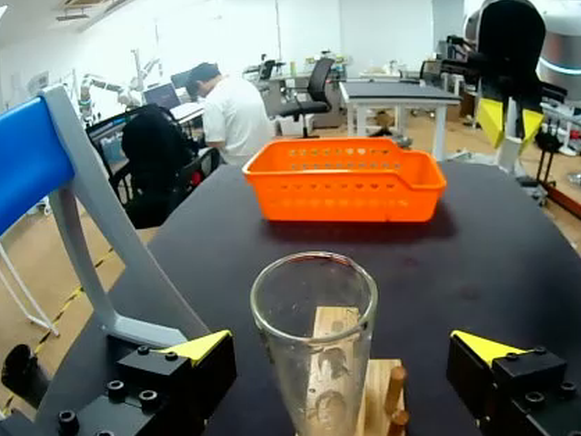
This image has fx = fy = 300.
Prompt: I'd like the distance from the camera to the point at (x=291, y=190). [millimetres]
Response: approx. 424 mm

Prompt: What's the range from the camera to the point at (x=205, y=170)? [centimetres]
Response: approx. 134.1 cm

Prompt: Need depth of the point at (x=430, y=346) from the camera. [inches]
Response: approx. 9.4 in

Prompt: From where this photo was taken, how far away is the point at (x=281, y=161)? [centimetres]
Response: approx. 53.9 cm

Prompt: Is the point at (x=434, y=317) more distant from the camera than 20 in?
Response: no

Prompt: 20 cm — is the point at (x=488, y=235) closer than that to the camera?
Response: no

